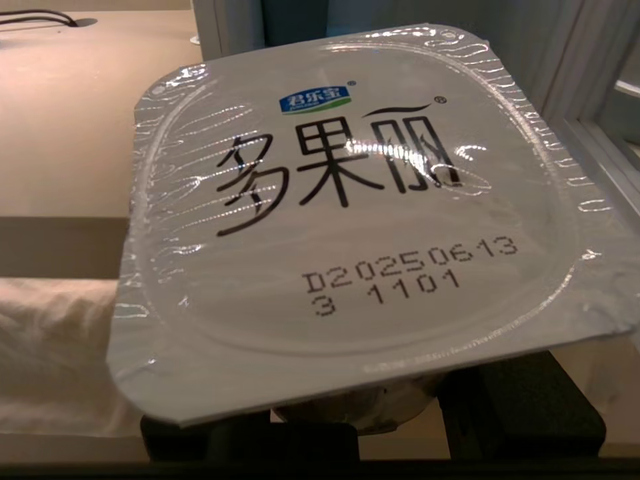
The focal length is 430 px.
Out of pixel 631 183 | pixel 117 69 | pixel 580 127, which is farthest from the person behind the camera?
pixel 117 69

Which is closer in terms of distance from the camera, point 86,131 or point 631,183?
point 631,183

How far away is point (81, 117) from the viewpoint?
21.88 inches

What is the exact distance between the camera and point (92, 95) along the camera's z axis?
0.604 metres

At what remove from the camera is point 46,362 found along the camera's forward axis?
0.750 meters

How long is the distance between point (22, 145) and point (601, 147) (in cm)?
60.6

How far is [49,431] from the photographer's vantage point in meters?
0.764

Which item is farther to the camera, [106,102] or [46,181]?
[106,102]

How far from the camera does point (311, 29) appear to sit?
551 mm

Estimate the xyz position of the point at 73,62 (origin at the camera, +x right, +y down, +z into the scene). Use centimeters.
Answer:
(-40.5, -29.2, 70.1)

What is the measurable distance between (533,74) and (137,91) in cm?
50.9

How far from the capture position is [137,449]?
81.2 cm

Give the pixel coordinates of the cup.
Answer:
(374, 219)

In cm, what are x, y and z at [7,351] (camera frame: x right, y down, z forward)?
(-55.6, 19.7, 75.1)

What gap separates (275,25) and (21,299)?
0.624 metres

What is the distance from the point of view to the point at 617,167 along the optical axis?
1.123ft

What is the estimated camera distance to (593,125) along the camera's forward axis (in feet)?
1.285

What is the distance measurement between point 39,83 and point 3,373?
1.744 feet
